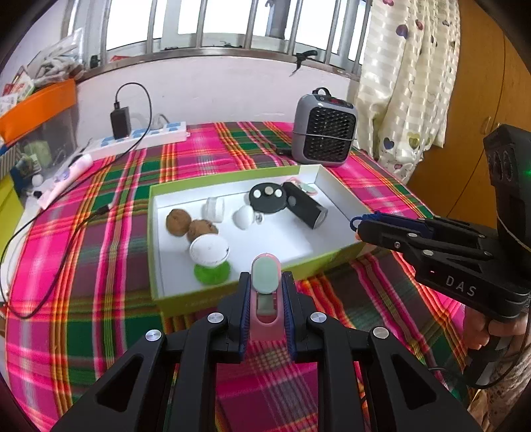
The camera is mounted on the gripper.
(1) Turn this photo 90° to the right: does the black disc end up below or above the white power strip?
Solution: below
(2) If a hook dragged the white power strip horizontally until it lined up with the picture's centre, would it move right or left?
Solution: right
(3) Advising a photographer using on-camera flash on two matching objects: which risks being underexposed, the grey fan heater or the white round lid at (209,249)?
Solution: the grey fan heater
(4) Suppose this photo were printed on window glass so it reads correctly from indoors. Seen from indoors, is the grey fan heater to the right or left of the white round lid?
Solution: right
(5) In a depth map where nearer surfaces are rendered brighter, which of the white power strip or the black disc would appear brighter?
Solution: the black disc
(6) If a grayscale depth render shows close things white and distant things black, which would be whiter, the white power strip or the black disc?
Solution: the black disc
